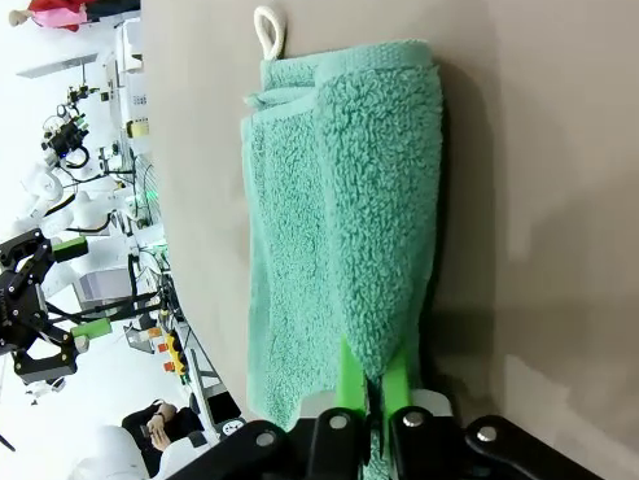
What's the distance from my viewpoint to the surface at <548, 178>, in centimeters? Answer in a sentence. In this image, the depth of the surface at <548, 178> is roughly 11.5 centimeters.
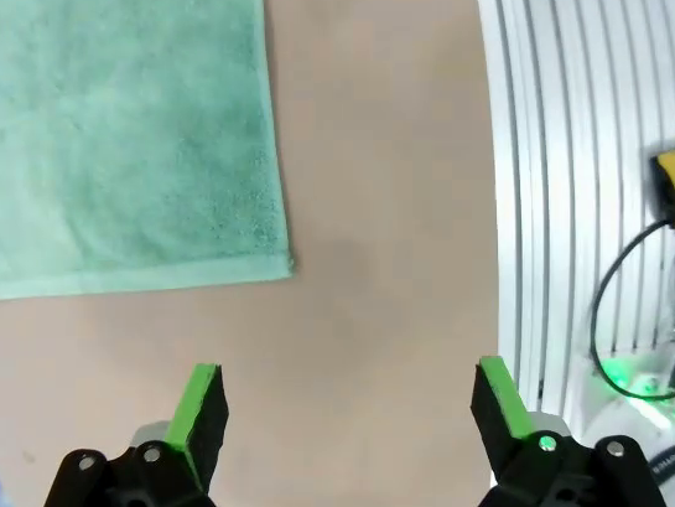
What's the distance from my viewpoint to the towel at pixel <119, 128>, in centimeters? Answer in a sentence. In this image, the depth of the towel at pixel <119, 128> is roughly 31.0 centimeters.
